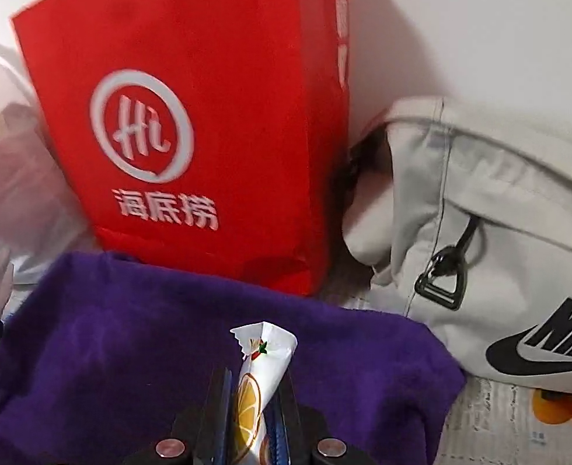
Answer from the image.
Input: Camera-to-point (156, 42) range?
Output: 7.1 in
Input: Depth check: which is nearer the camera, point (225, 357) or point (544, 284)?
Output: point (544, 284)
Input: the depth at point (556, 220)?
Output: 6.7 in
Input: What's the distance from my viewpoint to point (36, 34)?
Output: 7.6 in
